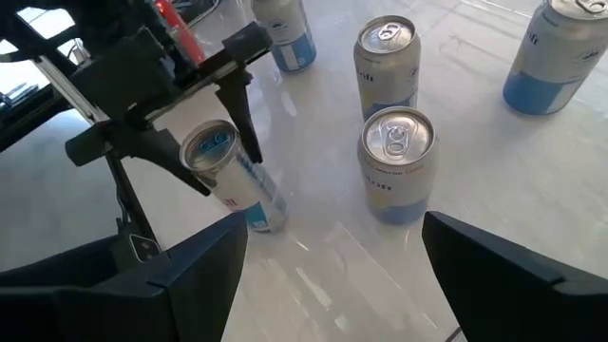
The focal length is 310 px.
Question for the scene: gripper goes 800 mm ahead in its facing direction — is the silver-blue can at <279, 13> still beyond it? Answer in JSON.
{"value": false}

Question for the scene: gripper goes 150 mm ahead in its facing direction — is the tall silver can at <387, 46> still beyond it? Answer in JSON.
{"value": true}

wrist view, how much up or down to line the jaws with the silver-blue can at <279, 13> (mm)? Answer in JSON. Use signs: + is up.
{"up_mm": 106}

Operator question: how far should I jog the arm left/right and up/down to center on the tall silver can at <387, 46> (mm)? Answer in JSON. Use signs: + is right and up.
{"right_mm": 63, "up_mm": 65}

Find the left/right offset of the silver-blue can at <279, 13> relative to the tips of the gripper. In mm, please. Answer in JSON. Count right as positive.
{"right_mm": -47}

